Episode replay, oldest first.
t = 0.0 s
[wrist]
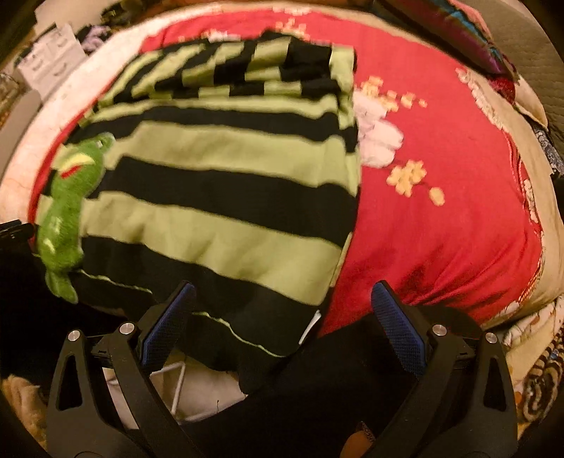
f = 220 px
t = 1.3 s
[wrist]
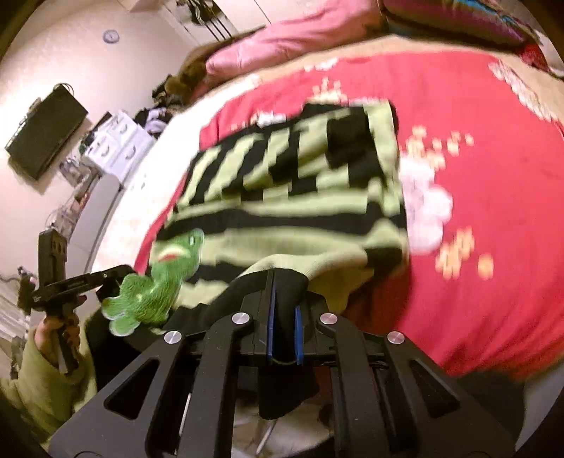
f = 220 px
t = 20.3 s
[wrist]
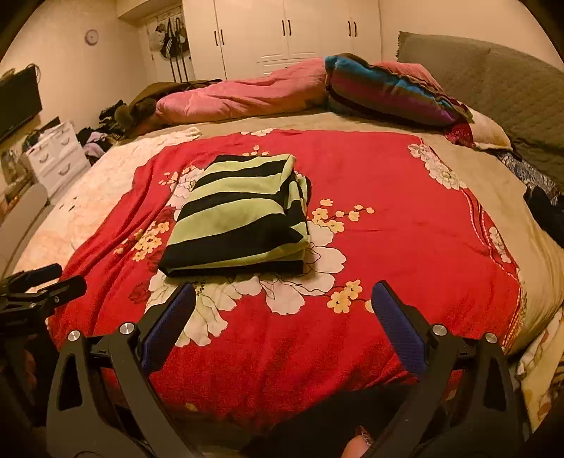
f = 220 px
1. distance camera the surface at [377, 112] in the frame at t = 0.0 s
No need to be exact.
The distance from the camera to the surface at [377, 112] in the frame at t = 0.0 s is 0.22 m.
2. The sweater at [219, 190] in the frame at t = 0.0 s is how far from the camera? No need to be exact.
Judging by eye, the sweater at [219, 190] in the frame at t = 0.0 s is 0.17 m from the camera.
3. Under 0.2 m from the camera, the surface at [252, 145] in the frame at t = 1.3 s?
No.
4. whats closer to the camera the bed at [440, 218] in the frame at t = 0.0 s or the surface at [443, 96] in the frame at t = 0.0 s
Of the bed at [440, 218] in the frame at t = 0.0 s and the surface at [443, 96] in the frame at t = 0.0 s, the shallower in depth is the bed at [440, 218] in the frame at t = 0.0 s.
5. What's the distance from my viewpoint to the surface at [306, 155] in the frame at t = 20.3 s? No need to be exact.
The surface at [306, 155] in the frame at t = 20.3 s has a depth from the camera of 0.51 m.
